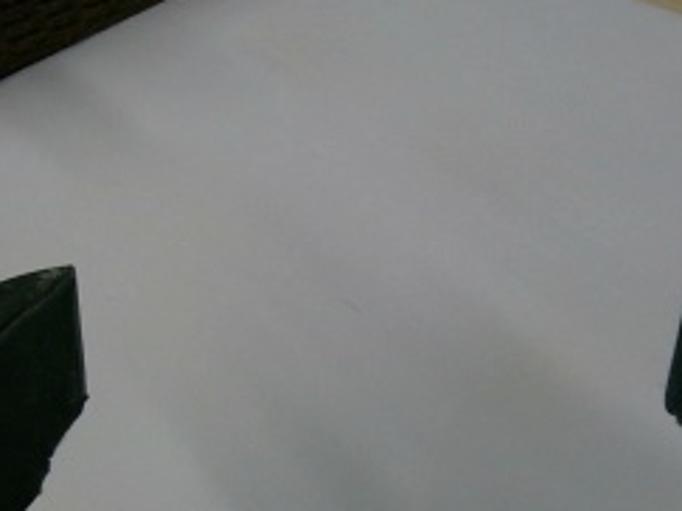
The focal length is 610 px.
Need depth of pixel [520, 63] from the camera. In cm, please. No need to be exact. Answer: 36 centimeters
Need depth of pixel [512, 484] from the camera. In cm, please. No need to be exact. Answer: 21 centimeters
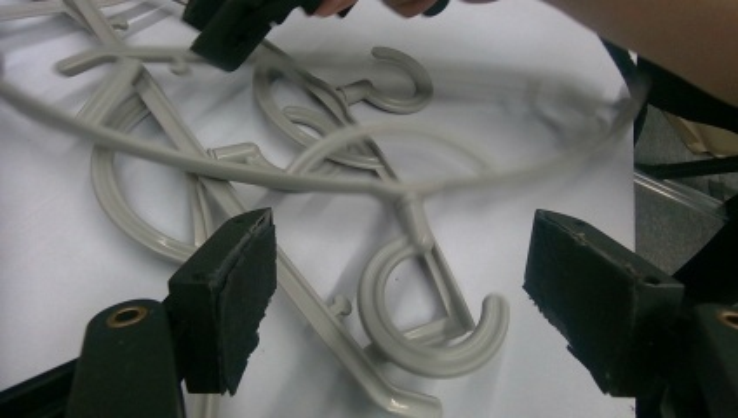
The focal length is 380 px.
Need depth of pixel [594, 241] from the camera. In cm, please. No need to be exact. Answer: 8 centimeters
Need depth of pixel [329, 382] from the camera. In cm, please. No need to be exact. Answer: 17 centimeters
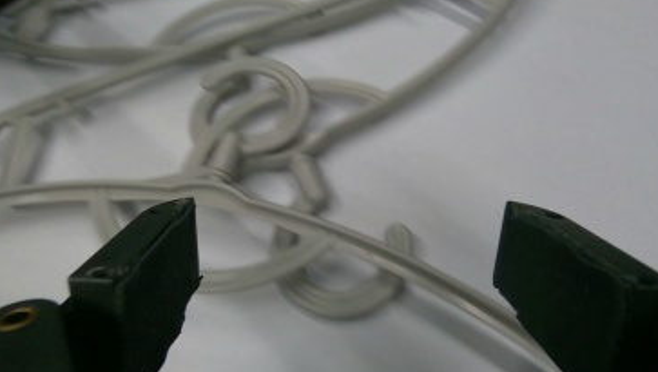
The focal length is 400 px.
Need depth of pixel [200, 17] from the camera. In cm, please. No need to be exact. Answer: 27 centimeters
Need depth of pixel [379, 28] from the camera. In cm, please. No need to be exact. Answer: 27 centimeters
